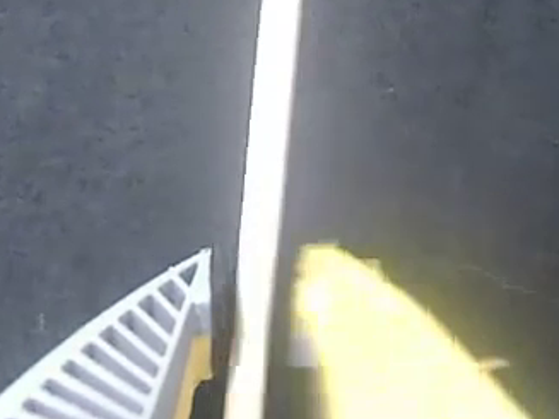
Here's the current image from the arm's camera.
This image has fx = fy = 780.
The range from the camera to the surface at <383, 195> is 0.127 meters.
The straight-line distance between the surface at <370, 84> and the surface at <212, 94> is 0.026 meters.
The distance from the camera to the surface at <370, 84> is 0.129 meters.
